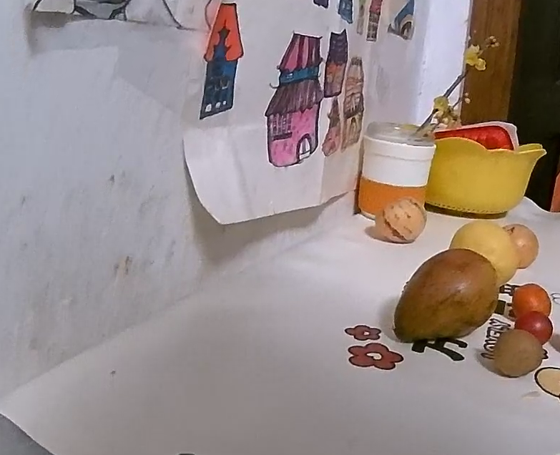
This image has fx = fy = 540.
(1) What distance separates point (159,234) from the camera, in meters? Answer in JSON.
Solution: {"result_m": 0.328}
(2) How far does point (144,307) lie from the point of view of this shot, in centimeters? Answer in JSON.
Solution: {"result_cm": 32.1}
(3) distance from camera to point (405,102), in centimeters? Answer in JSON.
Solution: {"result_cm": 77.2}
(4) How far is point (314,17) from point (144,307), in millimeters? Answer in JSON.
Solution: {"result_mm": 270}
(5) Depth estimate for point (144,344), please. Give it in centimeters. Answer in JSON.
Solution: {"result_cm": 28.5}
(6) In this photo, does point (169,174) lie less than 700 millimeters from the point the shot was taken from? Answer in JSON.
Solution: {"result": true}
